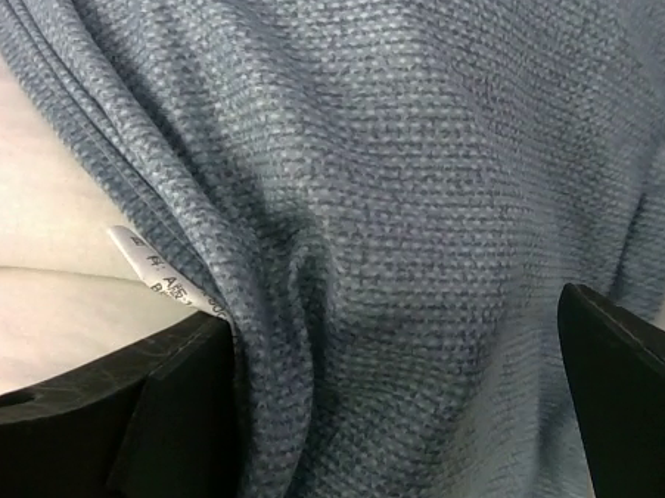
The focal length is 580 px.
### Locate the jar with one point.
This photo doesn't show any jar.

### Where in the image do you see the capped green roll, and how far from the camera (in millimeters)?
I'd need a view that shows the capped green roll, and this one doesn't.

### Find a small printed tag. Give the pixel, then the depth in millimeters.
<149, 267>, 125 millimeters

